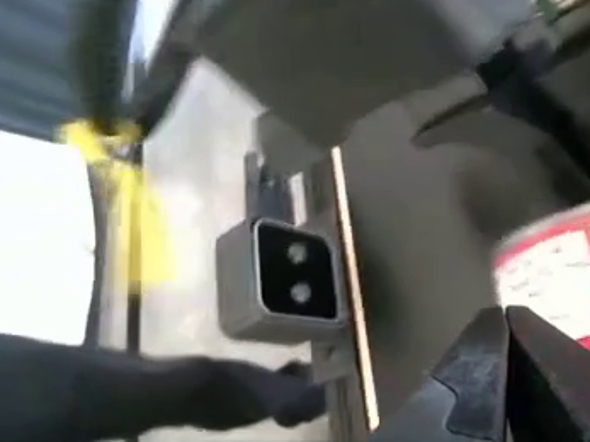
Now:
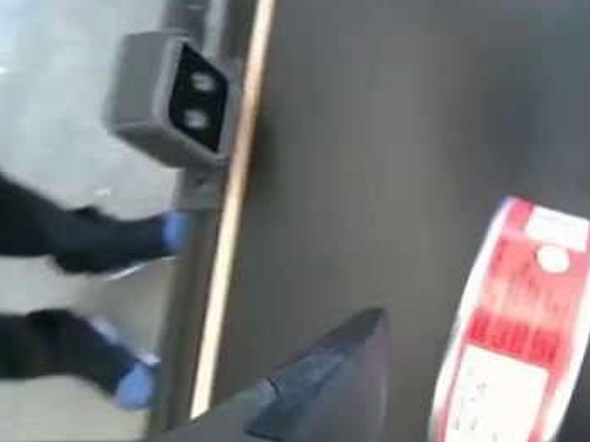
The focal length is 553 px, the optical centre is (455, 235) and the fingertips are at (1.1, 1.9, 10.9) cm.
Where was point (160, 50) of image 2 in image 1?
[246, 243]
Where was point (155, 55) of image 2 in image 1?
[243, 249]
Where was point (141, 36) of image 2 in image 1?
[223, 237]
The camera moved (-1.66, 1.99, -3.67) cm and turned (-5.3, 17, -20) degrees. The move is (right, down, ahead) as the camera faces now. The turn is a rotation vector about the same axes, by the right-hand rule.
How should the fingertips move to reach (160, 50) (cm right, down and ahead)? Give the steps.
Match in image 1: (246, 243)
Lens distortion: small
Without the rotation = (246, 243) rotated by (5.3, -17, 20) degrees = (50, 71)
Parallax in x = 50 - 160 = -110 px
Pixels from centre = 50 - 455 = -405 px
Depth = (focal length · move right - pixels from centre · move ahead) / parallax = (553 · (-1.66) - (-405) · (-3.67)) / (-110) = (-917.98 - 1486.35) / (-110) = -2404.33 / (-110) = 21.9 cm
Right of the camera = (x - centre x) · depth / focal length = (160 - 455) · 21.9 / 553 = -11.7 cm
Down from the camera = (y - centre y) · depth / focal length = (50 - 235) · 21.9 / 553 = -7.3 cm
Offset = (right, down, depth) - fingertips = (-11.7, -7.3, 21.9) - (1.1, 1.9, 10.9) = (-12.8, -9.2, 11.0) cm
Between the fingers? no
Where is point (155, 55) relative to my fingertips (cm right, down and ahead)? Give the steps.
Match in image 1: (243, 249)
Lens distortion: small
Without the rotation = (243, 249) rotated by (5.3, -17, 20) degrees = (44, 76)
Parallax in x = 44 - 155 = -111 px
Pixels from centre = 44 - 455 = -411 px
Depth = (focal length · move right - pixels from centre · move ahead) / parallax = (553 · (-1.66) - (-411) · (-3.67)) / (-111) = (-917.98 - 1508.37) / (-111) = -2426.35 / (-111) = 21.9 cm
Right of the camera = (x - centre x) · depth / focal length = (155 - 455) · 21.9 / 553 = -11.9 cm
Down from the camera = (y - centre y) · depth / focal length = (55 - 235) · 21.9 / 553 = -7.1 cm
Offset = (right, down, depth) - fingertips = (-11.9, -7.1, 21.9) - (1.1, 1.9, 10.9) = (-13.0, -9.0, 11.0) cm
Between the fingers? no
